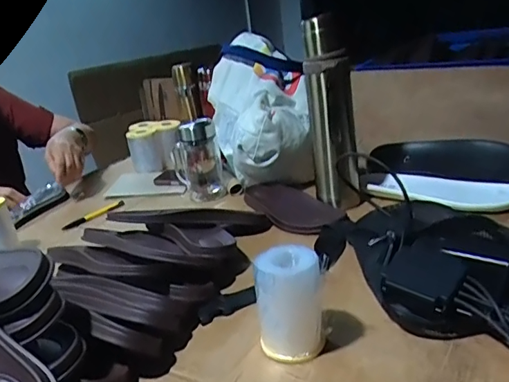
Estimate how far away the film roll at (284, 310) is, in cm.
51.4
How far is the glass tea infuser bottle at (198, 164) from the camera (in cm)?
101.7
